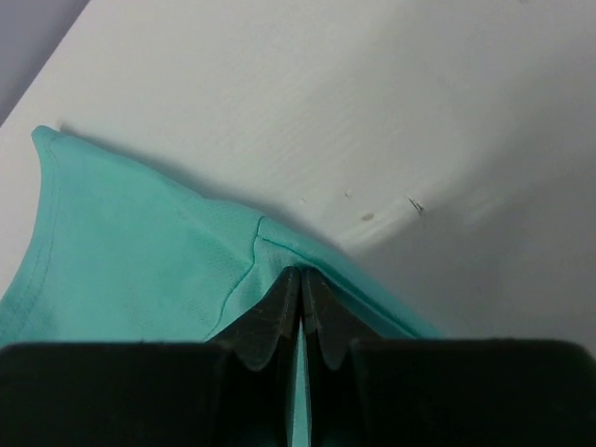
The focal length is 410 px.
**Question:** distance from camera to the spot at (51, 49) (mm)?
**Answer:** 219 millimeters.

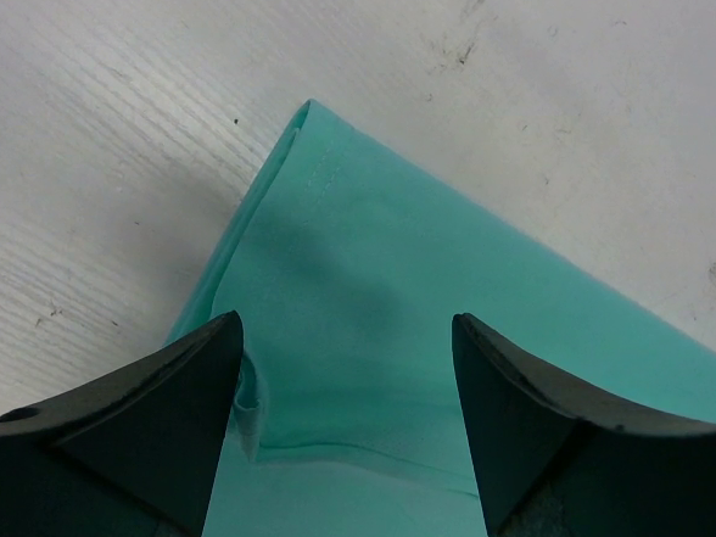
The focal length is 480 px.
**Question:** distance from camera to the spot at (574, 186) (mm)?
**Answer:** 220 millimeters.

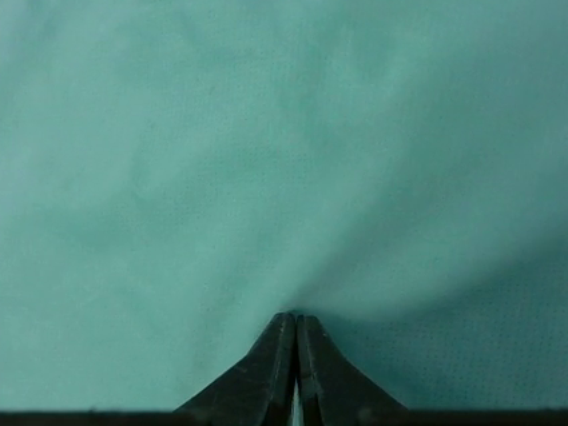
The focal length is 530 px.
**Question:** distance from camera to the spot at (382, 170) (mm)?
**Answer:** 143 millimeters.

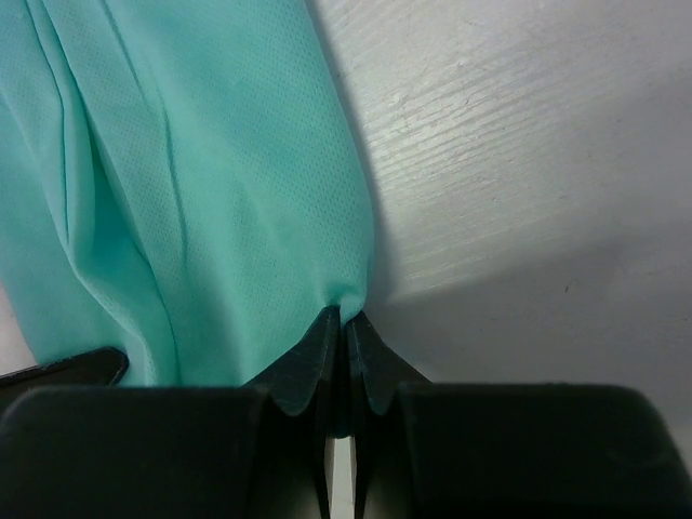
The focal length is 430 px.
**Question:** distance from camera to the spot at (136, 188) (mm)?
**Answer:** 167 millimeters.

